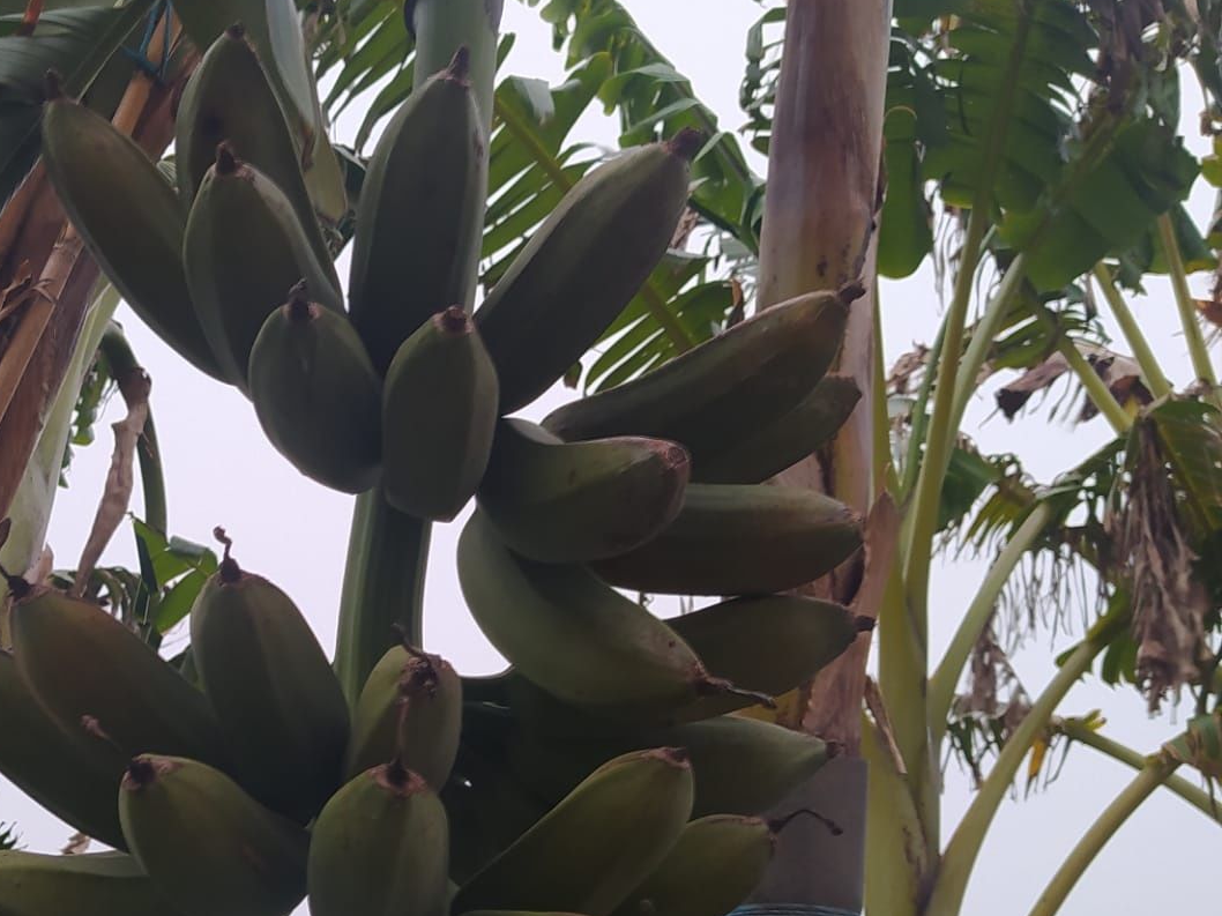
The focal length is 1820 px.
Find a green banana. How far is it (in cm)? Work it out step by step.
Pixel: (419, 214)
Edges: (382, 371), (462, 50)
Size in pixels = √((462 − 382)² + (371 − 50)²) = 331 px
Actual size ≈ 17.0 cm
Depth = focal length × actual size ÷ size in pixels = 1820 × 17.0 ÷ 331 = 93.5 cm
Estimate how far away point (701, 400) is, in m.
0.989
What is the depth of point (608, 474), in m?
0.868
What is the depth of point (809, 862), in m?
1.181
